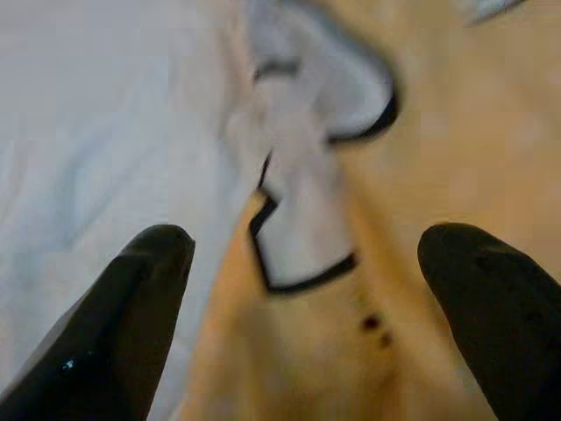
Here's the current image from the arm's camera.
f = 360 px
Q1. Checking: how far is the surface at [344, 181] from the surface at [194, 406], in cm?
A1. 10.5 cm

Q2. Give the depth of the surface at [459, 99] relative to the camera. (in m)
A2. 0.133 m

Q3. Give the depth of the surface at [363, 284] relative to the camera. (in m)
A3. 0.130 m

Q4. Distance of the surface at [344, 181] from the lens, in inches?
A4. 5.4 in

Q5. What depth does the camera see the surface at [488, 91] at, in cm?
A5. 13.6 cm

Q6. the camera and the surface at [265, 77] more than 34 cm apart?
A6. nope

